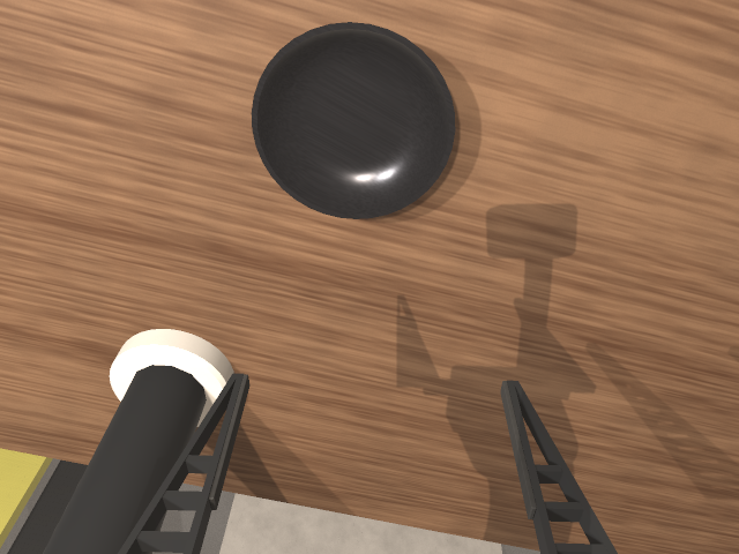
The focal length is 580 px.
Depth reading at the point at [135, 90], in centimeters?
About 31.8 cm

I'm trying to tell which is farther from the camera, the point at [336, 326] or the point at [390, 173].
The point at [336, 326]

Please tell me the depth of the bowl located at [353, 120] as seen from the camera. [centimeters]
About 31.8 cm

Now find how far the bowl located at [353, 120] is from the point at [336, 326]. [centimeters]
About 15.4 cm

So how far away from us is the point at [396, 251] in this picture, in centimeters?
About 37.1 cm

